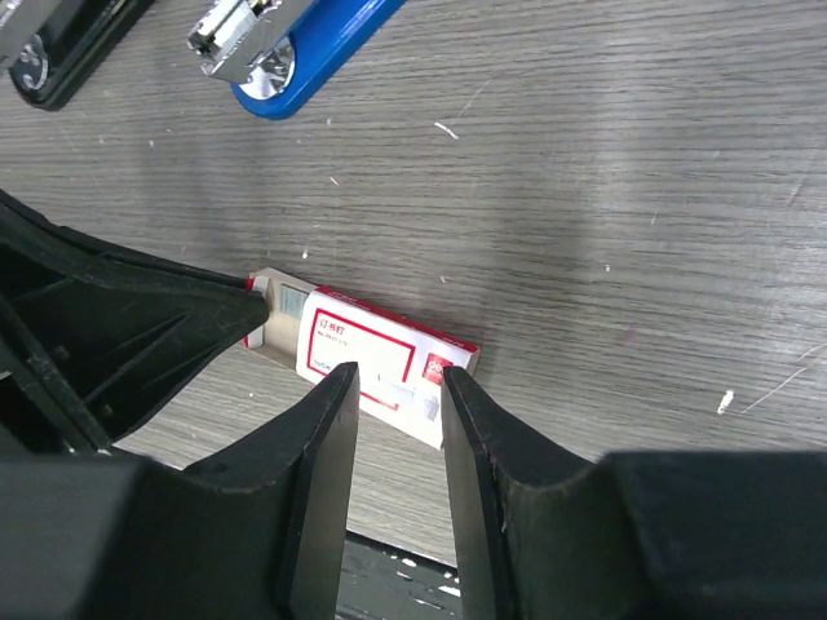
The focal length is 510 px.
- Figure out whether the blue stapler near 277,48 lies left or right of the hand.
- Left.
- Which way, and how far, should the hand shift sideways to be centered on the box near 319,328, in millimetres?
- 31 millimetres to the left.
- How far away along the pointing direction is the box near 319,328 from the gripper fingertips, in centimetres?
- 4 centimetres.
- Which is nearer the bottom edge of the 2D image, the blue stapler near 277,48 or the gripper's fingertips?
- The gripper's fingertips.
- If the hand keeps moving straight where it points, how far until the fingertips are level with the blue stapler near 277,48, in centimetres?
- 11 centimetres.
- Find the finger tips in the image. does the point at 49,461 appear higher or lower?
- Lower.
